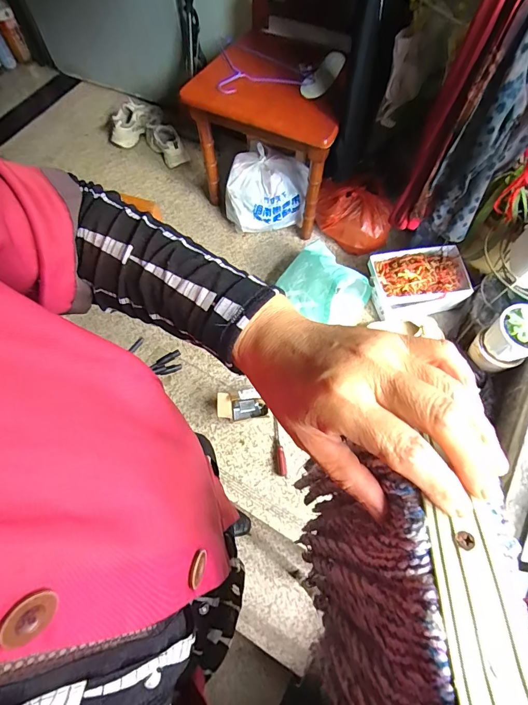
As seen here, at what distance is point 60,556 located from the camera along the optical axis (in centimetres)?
14.6

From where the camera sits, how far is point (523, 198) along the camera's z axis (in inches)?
38.24

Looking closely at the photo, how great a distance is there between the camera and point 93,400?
201mm

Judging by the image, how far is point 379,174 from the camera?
1.180 metres

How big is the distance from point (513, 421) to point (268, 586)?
78.5cm

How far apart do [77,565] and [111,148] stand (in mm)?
1832

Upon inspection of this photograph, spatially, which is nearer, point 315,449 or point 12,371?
point 12,371

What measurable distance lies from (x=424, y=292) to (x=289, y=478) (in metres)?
0.685

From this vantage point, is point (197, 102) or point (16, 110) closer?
point (197, 102)

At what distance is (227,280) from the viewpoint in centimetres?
25.2

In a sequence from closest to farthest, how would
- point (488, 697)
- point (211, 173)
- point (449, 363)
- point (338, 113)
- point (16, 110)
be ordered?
1. point (488, 697)
2. point (449, 363)
3. point (338, 113)
4. point (211, 173)
5. point (16, 110)

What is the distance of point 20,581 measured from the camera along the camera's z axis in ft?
0.440

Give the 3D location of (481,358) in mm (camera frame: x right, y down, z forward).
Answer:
(621, 18, 1097)

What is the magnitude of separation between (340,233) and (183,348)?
64.4 cm

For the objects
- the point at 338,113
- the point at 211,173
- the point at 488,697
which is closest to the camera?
the point at 488,697

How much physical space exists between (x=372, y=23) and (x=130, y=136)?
1077 mm

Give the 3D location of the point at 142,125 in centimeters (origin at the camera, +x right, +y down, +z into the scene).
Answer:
(-48.6, -90.6, 153.5)

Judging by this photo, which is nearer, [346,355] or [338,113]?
[346,355]

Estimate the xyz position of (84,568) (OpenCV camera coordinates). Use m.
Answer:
(-0.071, 0.086, 0.152)

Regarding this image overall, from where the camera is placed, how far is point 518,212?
995mm

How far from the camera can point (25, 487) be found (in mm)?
151

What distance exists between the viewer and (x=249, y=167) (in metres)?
1.269

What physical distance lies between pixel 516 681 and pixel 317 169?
1.166 meters
